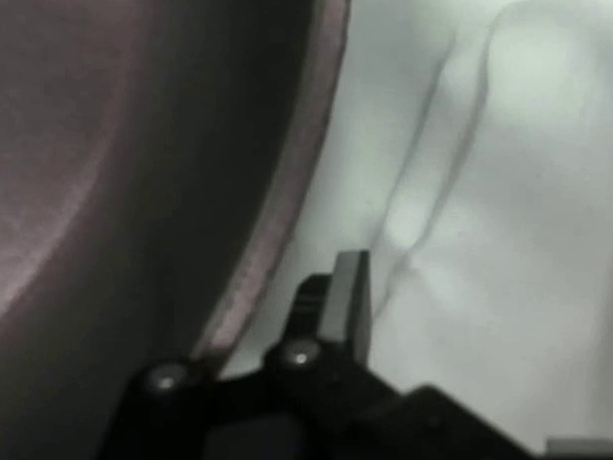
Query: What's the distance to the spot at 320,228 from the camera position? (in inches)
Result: 7.4 in
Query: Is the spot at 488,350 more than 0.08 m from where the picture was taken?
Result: yes
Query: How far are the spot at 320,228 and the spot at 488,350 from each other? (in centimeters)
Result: 5.1 cm
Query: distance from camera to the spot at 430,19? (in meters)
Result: 0.190 m
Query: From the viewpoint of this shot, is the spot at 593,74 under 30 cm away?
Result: yes
